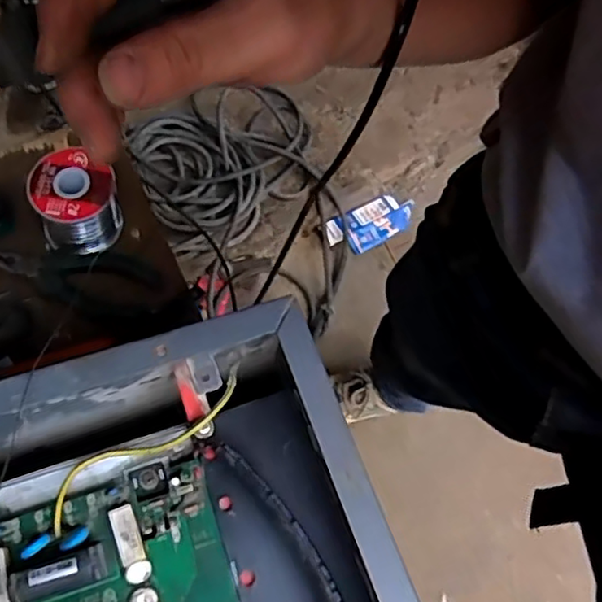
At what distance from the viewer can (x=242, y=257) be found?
1.235 meters

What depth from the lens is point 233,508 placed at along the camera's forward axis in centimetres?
27.7

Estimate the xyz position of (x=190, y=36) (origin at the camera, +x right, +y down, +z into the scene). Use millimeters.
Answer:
(-35, -83, 183)

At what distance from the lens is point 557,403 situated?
436 mm

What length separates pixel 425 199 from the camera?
1.354 meters

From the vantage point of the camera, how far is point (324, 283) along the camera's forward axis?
1.286 m

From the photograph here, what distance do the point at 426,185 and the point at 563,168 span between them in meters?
1.013

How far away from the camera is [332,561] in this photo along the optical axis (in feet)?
0.909

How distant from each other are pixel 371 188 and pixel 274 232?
23.9 cm

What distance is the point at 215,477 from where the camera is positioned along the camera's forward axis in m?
0.279

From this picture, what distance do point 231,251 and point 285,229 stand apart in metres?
0.119

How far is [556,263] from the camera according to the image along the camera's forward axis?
0.360 metres

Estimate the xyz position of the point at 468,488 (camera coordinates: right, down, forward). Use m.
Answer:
(0.285, 0.326, 1.198)

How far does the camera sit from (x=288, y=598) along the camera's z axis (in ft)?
0.872

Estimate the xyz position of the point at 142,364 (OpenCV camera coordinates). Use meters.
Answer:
(-0.068, 0.025, 0.256)

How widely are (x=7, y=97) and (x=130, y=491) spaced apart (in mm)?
1058

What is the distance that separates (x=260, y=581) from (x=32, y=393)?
0.399ft
